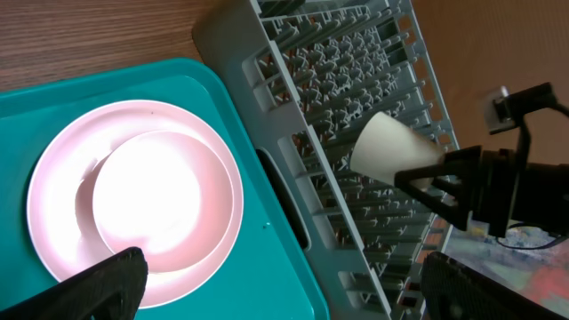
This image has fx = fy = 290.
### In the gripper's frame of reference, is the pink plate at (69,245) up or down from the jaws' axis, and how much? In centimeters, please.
down 8.3 centimeters

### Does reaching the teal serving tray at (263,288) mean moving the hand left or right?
left

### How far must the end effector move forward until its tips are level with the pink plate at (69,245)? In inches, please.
3.8 inches

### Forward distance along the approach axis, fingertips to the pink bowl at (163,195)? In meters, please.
0.169 meters

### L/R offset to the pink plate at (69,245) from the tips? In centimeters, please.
left 16.5 centimeters

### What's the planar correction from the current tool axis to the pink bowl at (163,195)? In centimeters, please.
left 12.0 centimeters / down 8.3 centimeters

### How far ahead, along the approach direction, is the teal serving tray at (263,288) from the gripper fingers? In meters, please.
0.175 meters

